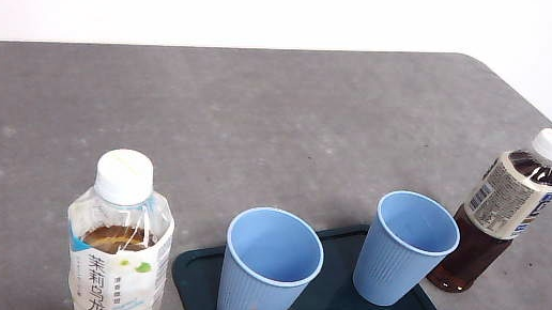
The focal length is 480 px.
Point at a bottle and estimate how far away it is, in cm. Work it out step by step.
Position in the image: (518, 185)
Endpoints: (474, 190), (524, 229)
Size in pixels = sqrt((524 - 474)**2 + (229 - 190)**2) = 63 px
True size ~ 6.2 cm
Distance from the camera = focal length * true size / size in pixels = 480 * 6.2 / 63 = 47.2 cm
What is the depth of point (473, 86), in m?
0.99
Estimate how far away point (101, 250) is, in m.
0.29
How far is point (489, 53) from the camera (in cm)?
111.0
